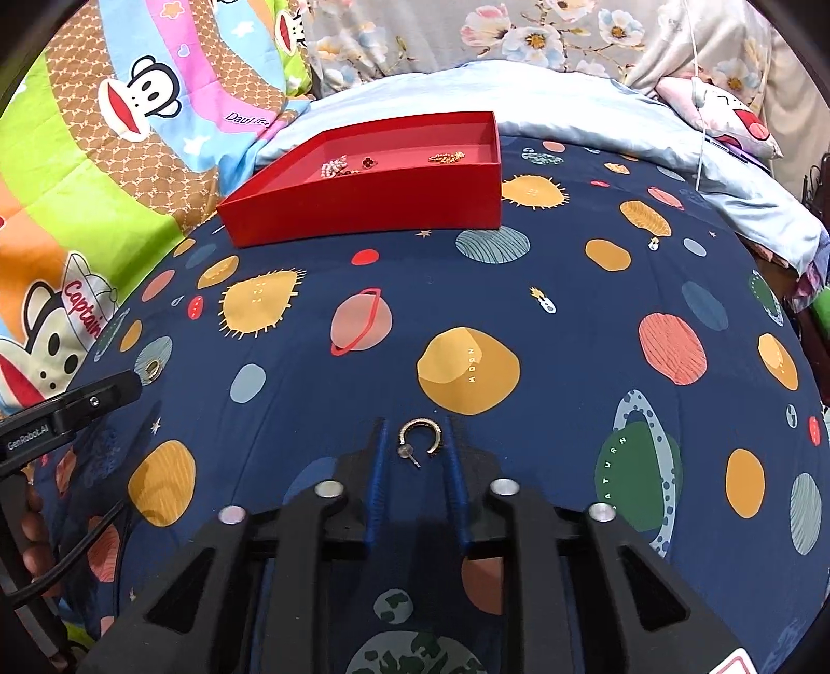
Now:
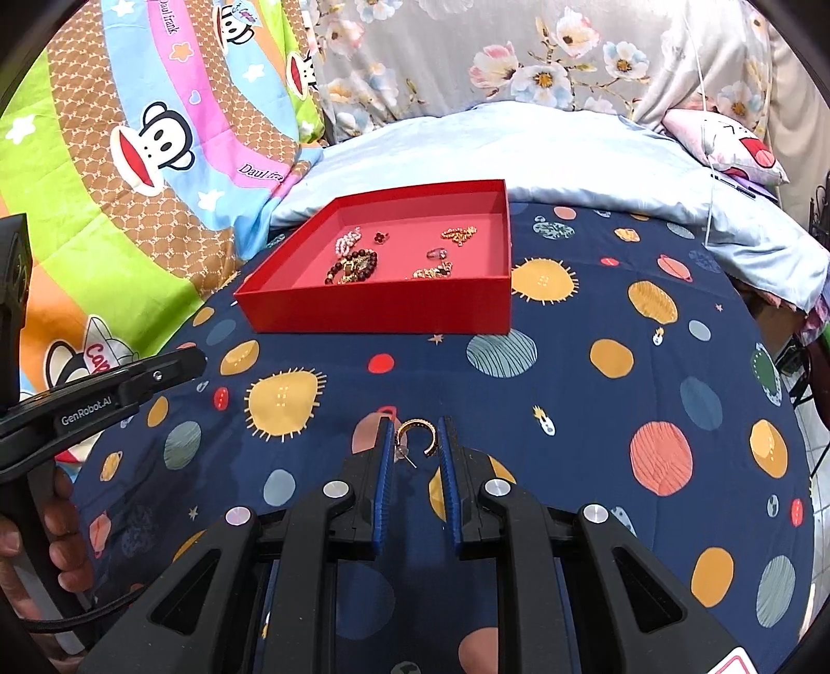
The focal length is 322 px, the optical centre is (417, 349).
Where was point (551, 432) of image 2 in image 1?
[552, 310]
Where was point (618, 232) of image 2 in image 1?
[607, 165]
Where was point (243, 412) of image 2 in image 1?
[216, 316]
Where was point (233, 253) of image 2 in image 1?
[216, 190]
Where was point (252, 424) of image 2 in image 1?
[225, 326]
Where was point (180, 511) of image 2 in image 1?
[142, 428]
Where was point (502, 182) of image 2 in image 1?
[491, 113]
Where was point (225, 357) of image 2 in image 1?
[203, 274]
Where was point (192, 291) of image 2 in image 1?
[174, 226]
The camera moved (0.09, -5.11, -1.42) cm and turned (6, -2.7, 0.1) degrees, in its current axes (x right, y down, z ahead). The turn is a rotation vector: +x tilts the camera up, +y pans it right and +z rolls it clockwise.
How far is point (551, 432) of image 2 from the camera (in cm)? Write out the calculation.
Same point in image 1: (552, 310)
Lens distortion: too large to triangulate
Depth ≈ 17.0 cm
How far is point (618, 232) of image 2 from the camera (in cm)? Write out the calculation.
Same point in image 1: (607, 165)
Lens distortion: too large to triangulate
Depth ≈ 32.2 cm
